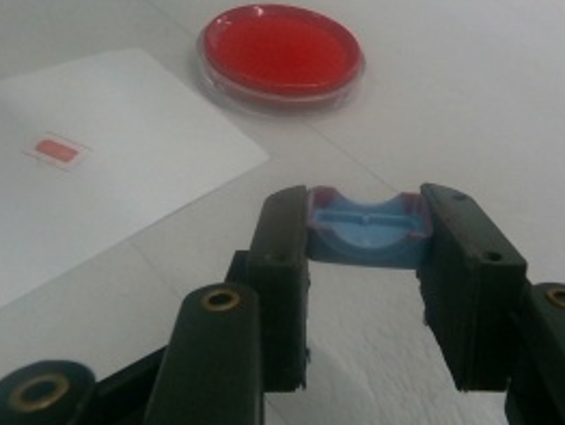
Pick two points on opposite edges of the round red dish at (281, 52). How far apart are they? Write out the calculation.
Actual size ≈ 7.3 cm
Edges: (203, 52), (361, 52)
Size in the image = 361 − 203 = 158 px
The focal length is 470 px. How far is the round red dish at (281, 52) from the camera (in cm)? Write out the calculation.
Distance from the camera = focal length × actual size ÷ size in the image = 470 × 7.3 ÷ 158 = 21.7 cm
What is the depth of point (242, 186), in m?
0.177
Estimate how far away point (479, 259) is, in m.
0.069
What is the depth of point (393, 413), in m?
0.130
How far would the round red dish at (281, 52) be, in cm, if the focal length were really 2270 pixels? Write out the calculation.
Distance from the camera = focal length × actual size ÷ size in the image = 2270 × 7.3 ÷ 158 = 104.9 cm
